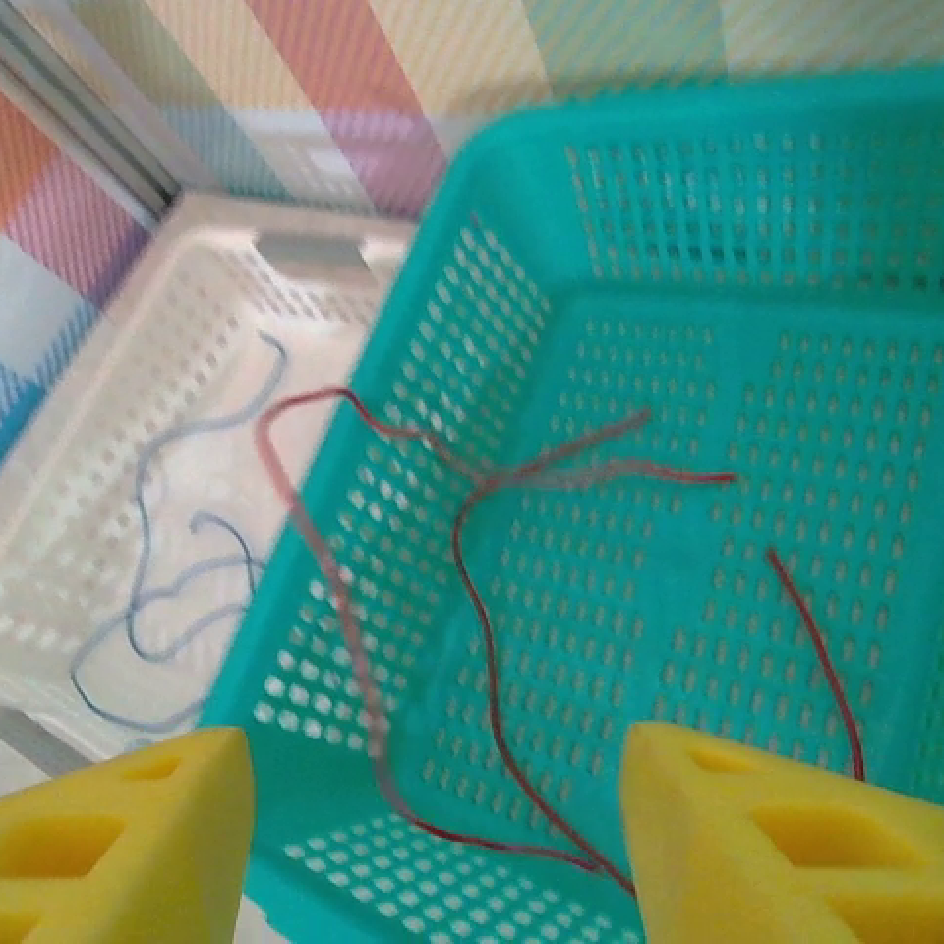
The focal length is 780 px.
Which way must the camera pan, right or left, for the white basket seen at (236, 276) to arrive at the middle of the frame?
left
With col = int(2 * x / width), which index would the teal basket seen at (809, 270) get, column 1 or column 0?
column 1
